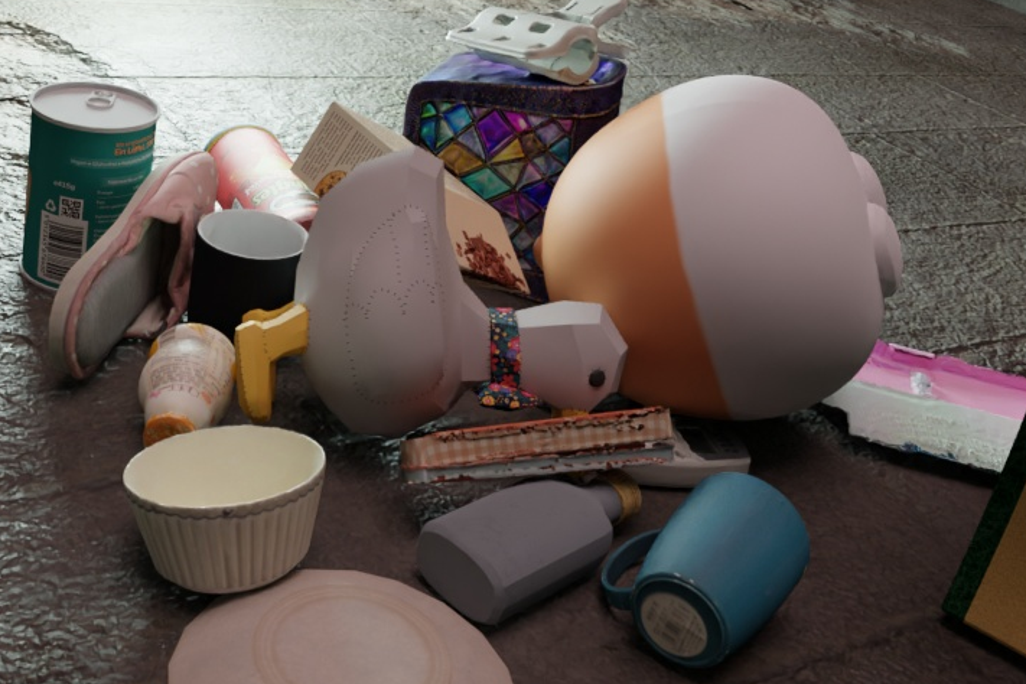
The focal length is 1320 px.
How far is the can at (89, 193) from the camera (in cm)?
105.4
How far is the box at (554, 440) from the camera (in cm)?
86.1
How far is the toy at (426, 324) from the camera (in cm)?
91.7
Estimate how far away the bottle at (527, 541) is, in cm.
83.0
